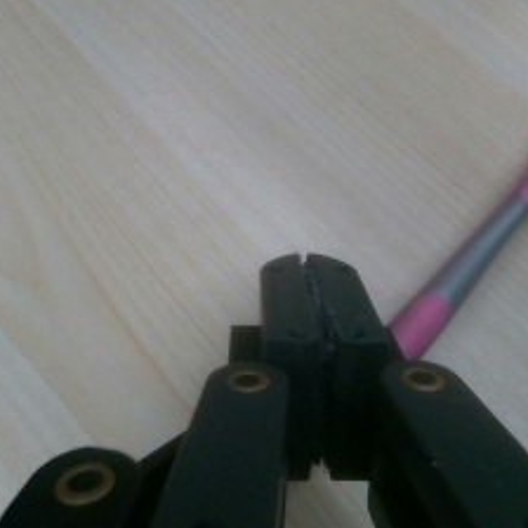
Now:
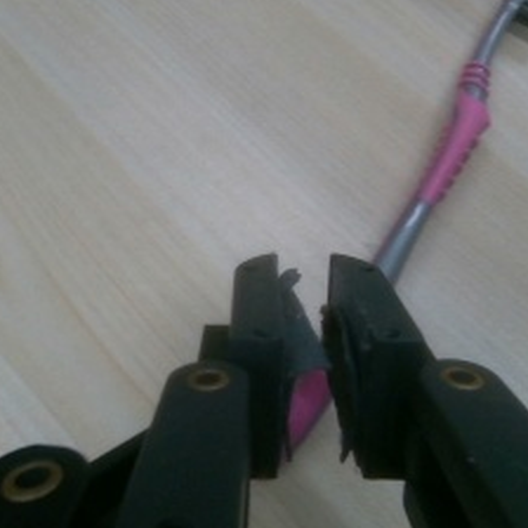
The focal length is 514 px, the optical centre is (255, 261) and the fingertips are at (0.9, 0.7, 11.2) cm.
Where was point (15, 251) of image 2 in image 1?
[55, 251]
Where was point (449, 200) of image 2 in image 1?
out of view
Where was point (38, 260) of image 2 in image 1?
[82, 262]
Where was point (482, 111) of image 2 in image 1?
out of view
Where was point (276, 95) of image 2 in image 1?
[357, 86]
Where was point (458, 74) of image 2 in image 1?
out of view
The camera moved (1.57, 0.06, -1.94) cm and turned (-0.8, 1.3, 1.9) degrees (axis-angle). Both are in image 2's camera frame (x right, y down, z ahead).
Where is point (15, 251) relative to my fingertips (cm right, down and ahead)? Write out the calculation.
Same point in image 1: (55, 251)
Lens distortion: small
With the camera's turn undone = (55, 251) rotated by (0.8, -1.3, -1.9) degrees = (41, 251)
Disparity in x = 41 - 15 = 26 px
Pixels from centre = 41 - 255 = -214 px
Depth = (focal length · move right - pixels from centre · move ahead) / disparity = (514 · 1.57 - (-214) · (-1.94)) / 26 = (806.98 - 415.16) / 26 = 391.82 / 26 = 15.1 cm
Right of the camera = (x - centre x) · depth / focal length = (15 - 255) · 15.1 / 514 = -7.1 cm
Down from the camera = (y - centre y) · depth / focal length = (251 - 261) · 15.1 / 514 = -0.3 cm
Offset = (right, down, depth) - fingertips = (-7.1, -0.3, 15.1) - (0.9, 0.7, 11.2) = (-8.0, -1.0, 3.9) cm
Would the fingertips close on that exact spot? no
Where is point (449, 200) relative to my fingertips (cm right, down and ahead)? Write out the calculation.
Same point in image 1: out of view, so can't triangulate
Depth ≈ 14.9 cm
Right of the camera = (x - centre x) · depth / focal length = (449 - 255) · 14.9 / 514 = 5.6 cm
Down from the camera = (y - centre y) · depth / focal length = (200 - 261) · 14.9 / 514 = -1.8 cm
Offset = (right, down, depth) - fingertips = (5.6, -1.8, 14.9) - (0.9, 0.7, 11.2) = (4.7, -2.5, 3.7) cm
Would the fingertips close on that exact spot? no
